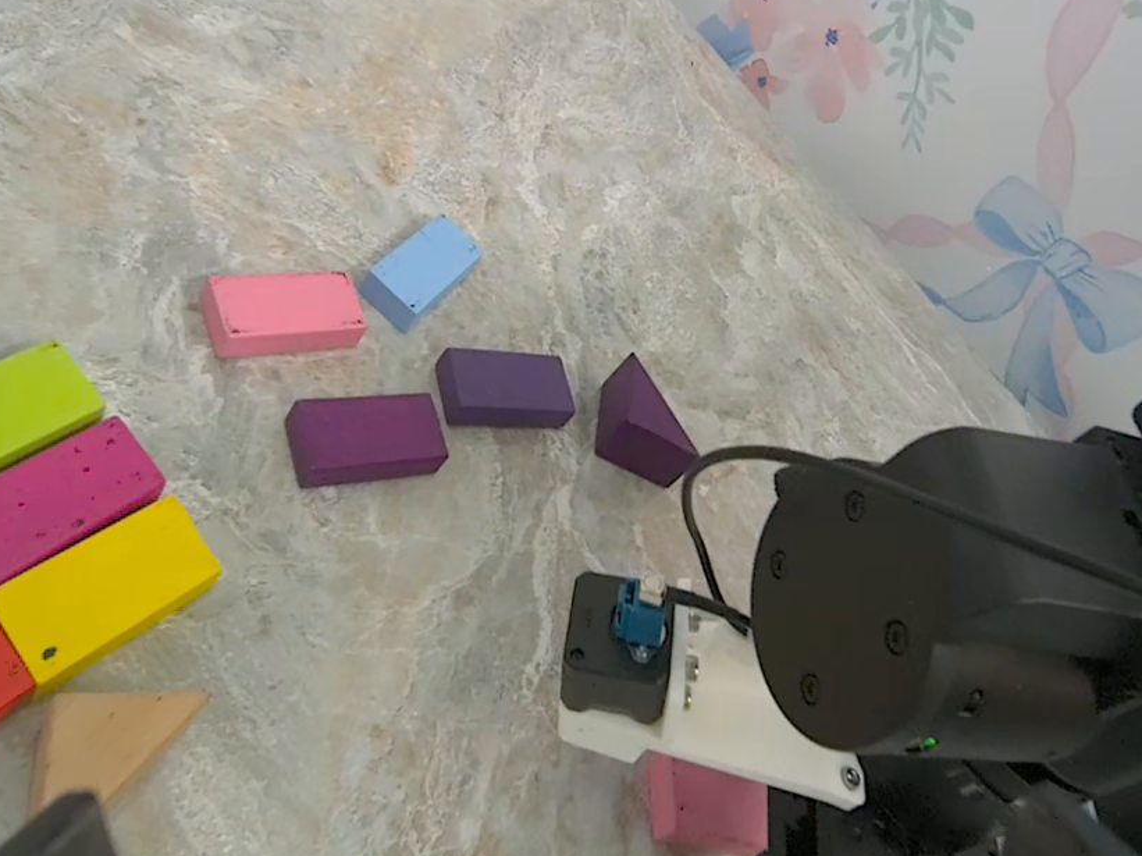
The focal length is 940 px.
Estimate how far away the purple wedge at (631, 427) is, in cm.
42.0
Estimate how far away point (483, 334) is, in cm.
44.5
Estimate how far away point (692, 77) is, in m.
0.708
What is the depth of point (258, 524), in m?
0.334
